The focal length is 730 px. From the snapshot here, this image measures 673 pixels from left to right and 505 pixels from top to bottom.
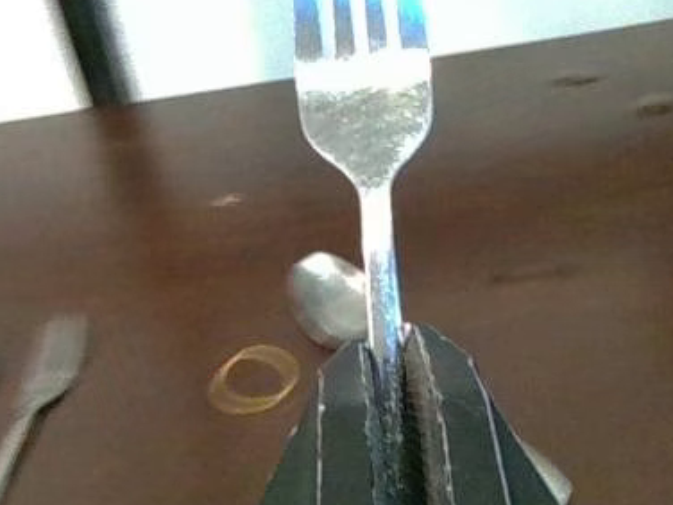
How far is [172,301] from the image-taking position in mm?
384

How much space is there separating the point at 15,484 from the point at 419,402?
0.256m

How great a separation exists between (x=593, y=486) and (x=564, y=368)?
0.200ft

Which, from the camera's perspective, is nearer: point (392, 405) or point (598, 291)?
point (392, 405)

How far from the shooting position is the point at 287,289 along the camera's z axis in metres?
0.368

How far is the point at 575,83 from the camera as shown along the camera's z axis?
55.3 centimetres

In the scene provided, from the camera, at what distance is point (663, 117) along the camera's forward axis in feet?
1.589

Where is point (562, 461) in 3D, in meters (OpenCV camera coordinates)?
(0.080, 0.074, 0.259)

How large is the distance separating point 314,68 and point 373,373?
57 millimetres

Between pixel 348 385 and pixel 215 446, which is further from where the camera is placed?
pixel 215 446

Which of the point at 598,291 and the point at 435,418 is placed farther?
the point at 598,291

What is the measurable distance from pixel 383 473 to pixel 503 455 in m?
0.013

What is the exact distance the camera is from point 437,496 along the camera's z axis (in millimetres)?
74

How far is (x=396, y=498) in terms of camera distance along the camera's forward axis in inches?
3.39

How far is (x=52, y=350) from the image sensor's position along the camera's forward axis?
36.0 cm

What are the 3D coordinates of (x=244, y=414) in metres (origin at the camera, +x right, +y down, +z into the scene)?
(-0.039, 0.068, 0.305)

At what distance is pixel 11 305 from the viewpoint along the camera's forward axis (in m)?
0.403

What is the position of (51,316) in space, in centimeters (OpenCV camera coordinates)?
(-15.4, 3.4, 38.9)

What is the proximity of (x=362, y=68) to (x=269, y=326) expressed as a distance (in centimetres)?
24.2

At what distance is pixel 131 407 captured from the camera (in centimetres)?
32.0

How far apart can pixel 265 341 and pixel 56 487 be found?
0.361 feet
